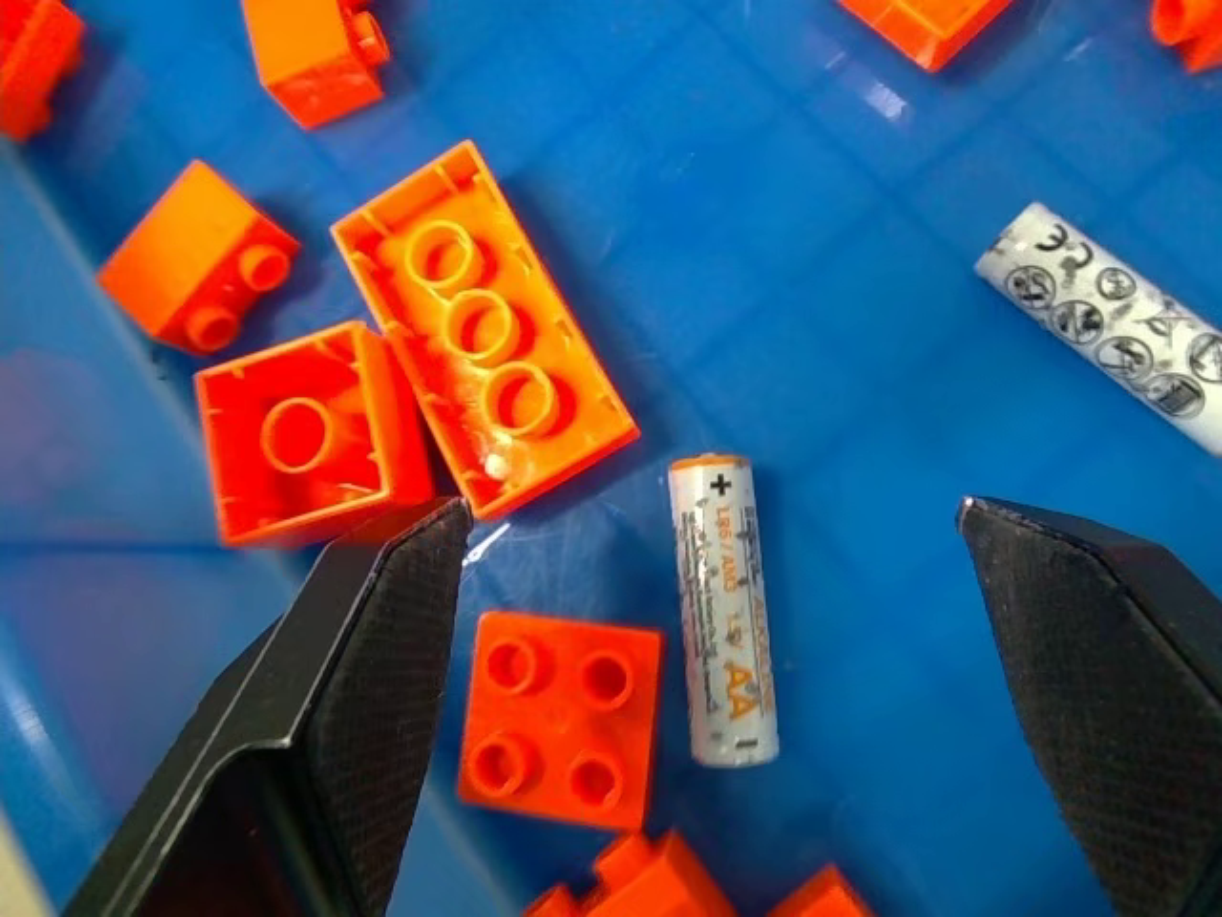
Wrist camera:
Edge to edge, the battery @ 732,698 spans 1.4 centimeters.
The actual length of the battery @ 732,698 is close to 5.1 centimeters.
